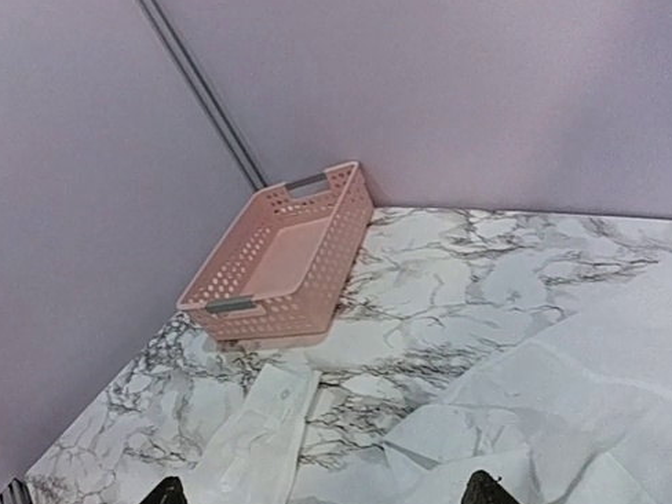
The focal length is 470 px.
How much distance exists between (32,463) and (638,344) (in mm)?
888

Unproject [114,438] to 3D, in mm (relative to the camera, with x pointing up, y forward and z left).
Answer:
(-264, 578, 311)

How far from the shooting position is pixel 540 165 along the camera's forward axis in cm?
51.7

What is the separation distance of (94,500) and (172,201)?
0.52m

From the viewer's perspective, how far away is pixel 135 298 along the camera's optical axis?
2.528ft

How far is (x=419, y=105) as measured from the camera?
57.2 centimetres

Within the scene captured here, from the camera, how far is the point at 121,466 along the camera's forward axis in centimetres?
52.7

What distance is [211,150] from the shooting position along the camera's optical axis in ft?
2.82

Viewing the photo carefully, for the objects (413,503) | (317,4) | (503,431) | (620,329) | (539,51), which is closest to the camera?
(413,503)

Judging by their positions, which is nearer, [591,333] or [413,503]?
[413,503]

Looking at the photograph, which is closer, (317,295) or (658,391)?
(658,391)

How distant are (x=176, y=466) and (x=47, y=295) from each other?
1.220 feet

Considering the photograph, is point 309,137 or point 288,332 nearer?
point 288,332

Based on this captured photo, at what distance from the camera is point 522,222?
562 millimetres

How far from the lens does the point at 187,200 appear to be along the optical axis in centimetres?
83.2

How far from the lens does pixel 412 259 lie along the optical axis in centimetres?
60.7

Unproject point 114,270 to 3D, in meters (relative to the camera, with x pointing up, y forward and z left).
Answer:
(-0.031, 0.741, 0.376)

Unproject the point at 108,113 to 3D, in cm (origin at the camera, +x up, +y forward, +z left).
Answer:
(23.5, 70.6, 38.3)

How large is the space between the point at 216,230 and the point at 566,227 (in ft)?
2.05

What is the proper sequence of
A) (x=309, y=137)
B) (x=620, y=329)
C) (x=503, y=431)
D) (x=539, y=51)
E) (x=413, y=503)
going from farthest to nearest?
(x=309, y=137) > (x=539, y=51) > (x=620, y=329) > (x=503, y=431) > (x=413, y=503)

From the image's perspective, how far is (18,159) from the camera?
23.82 inches

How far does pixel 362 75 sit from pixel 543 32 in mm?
255

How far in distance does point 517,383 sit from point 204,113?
71.9 centimetres
